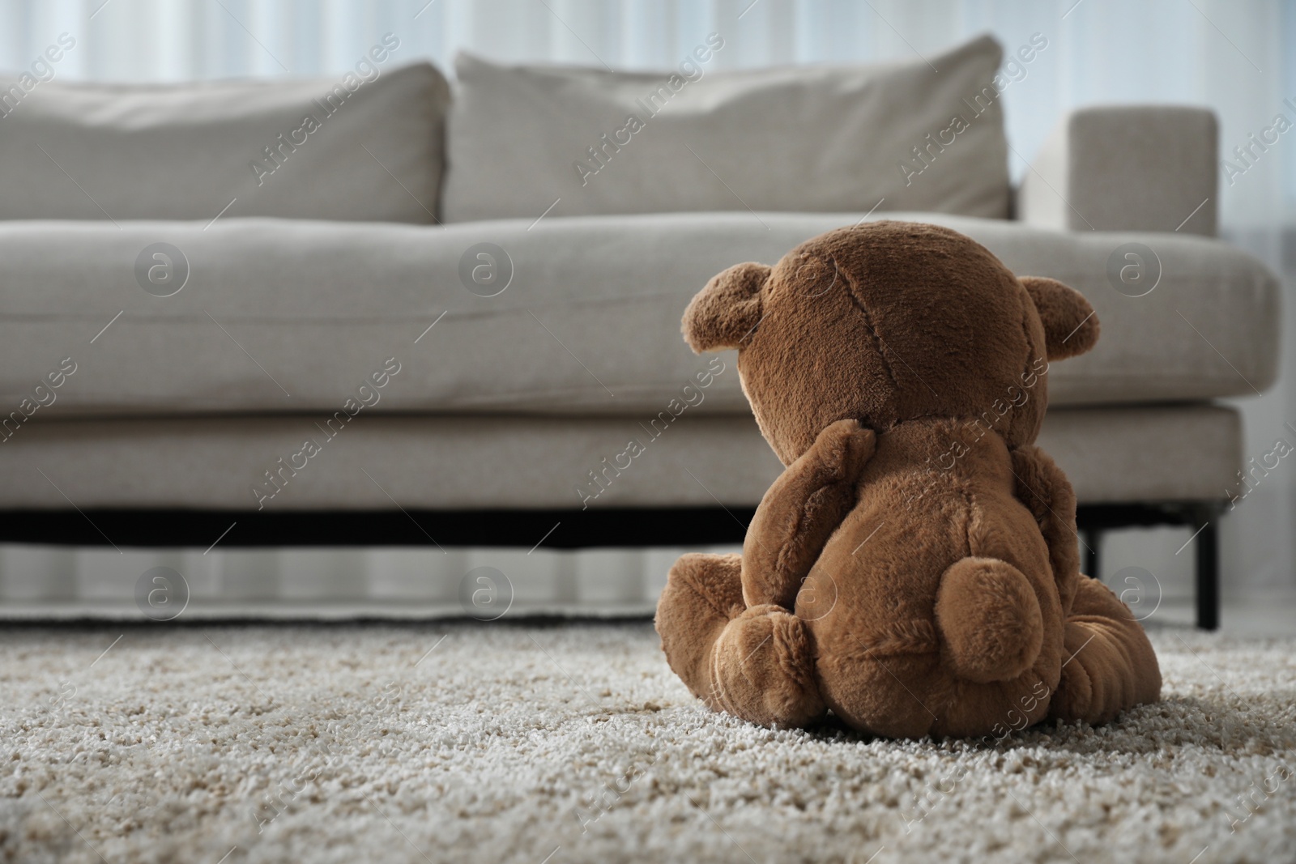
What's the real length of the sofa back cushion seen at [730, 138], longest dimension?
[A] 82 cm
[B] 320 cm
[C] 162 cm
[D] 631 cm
A
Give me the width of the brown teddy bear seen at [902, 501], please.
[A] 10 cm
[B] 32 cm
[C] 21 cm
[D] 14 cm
B
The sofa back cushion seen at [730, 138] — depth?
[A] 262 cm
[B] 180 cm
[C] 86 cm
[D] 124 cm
B
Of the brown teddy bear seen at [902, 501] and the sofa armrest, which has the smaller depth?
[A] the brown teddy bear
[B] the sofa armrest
A
